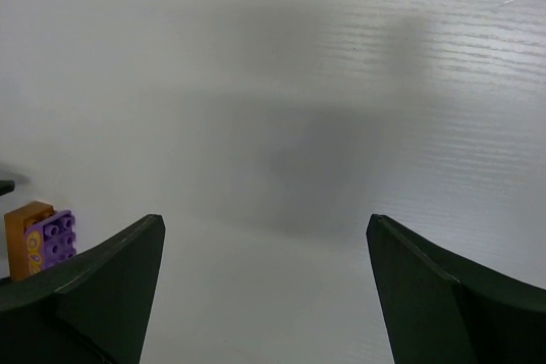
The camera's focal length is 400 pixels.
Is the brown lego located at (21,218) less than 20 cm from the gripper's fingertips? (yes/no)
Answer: No
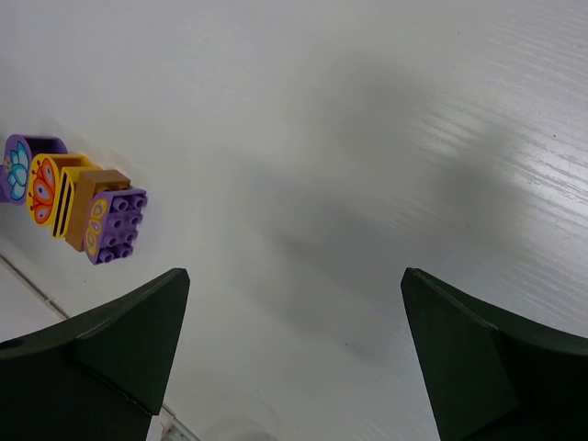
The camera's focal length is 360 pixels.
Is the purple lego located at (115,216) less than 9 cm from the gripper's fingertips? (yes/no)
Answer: No
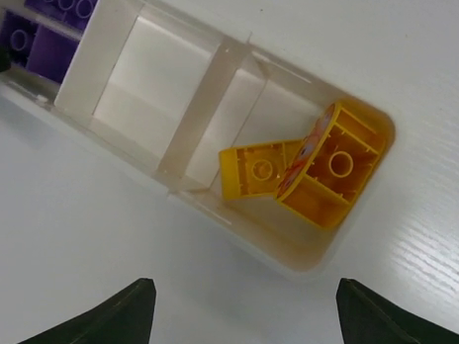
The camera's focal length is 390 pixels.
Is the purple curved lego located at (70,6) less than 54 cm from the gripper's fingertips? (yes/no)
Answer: Yes
